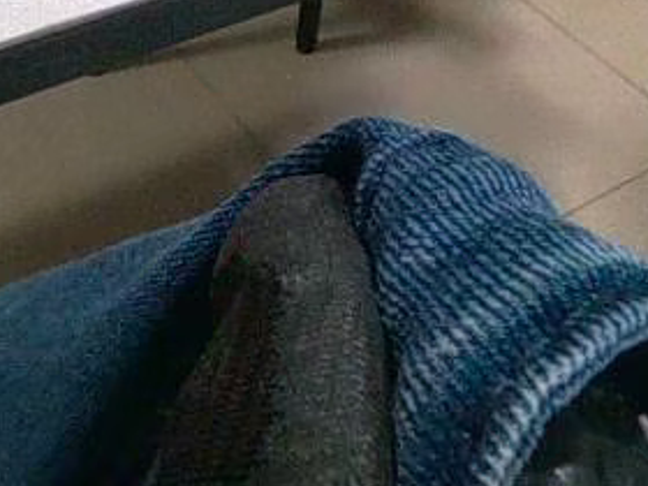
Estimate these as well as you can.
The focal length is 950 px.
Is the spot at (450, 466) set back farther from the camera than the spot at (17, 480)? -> No
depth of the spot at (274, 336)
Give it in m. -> Roughly 0.068 meters
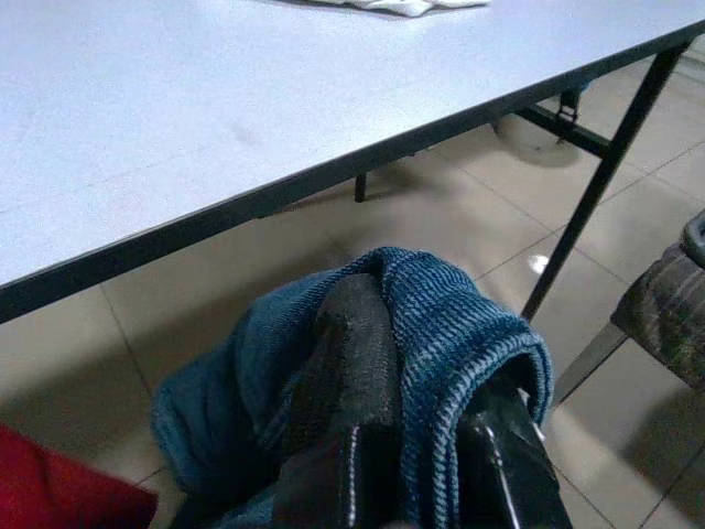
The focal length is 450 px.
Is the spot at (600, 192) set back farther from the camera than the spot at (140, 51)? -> Yes
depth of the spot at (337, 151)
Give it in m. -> Roughly 0.206 meters
